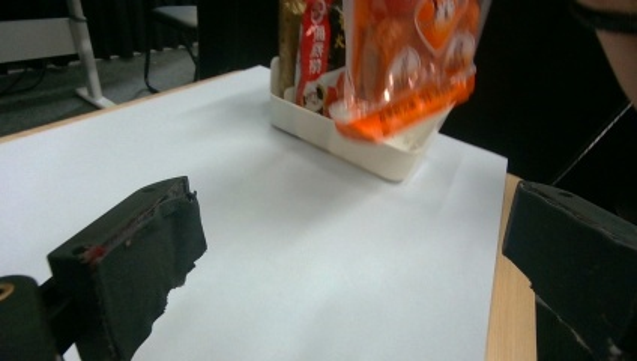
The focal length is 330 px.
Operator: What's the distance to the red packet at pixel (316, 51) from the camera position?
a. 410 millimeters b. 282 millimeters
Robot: a
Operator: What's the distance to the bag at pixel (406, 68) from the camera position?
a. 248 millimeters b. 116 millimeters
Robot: a
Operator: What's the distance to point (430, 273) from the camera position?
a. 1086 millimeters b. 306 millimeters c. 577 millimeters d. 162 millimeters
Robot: b
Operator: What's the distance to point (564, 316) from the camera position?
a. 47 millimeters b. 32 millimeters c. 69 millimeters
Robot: c
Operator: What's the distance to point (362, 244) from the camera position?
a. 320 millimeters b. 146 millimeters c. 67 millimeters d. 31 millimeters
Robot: a
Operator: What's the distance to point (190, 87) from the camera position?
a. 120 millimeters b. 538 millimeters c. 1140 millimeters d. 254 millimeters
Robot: b
